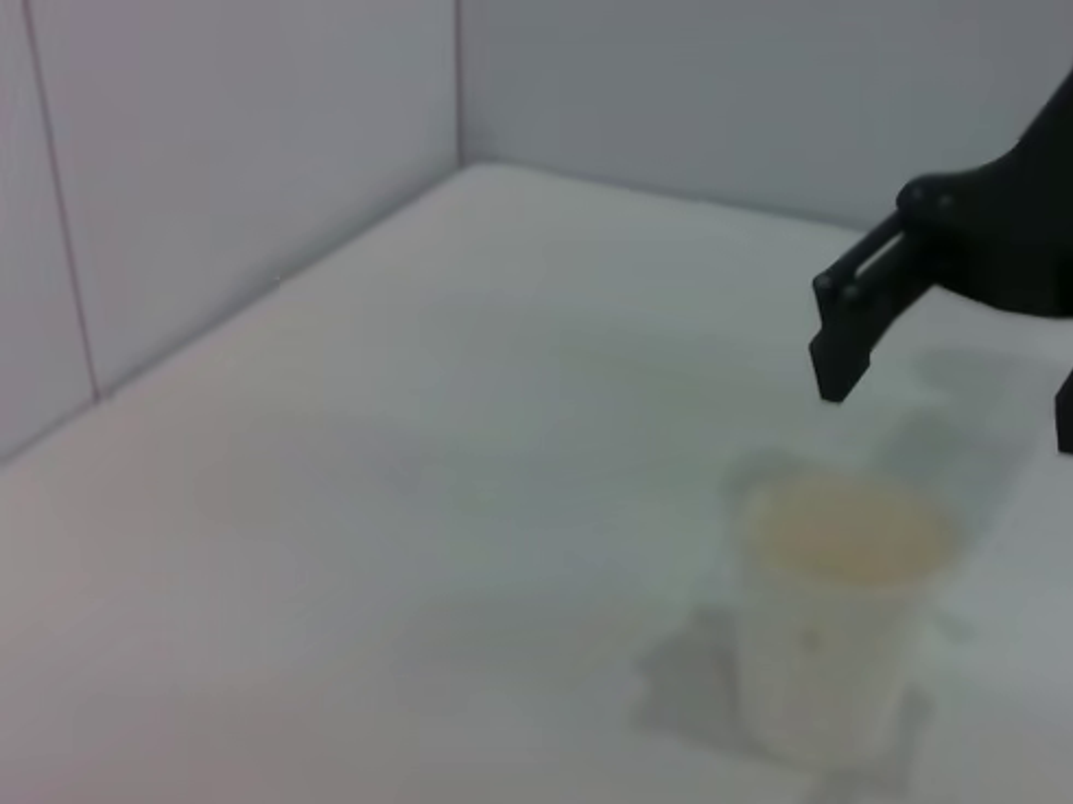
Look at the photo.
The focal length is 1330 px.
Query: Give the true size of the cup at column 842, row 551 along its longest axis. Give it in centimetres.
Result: Looks like 9.8 centimetres.
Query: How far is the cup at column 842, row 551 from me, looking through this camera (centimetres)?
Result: Close to 43.7 centimetres.
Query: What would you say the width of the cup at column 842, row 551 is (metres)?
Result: Just about 0.058 metres.
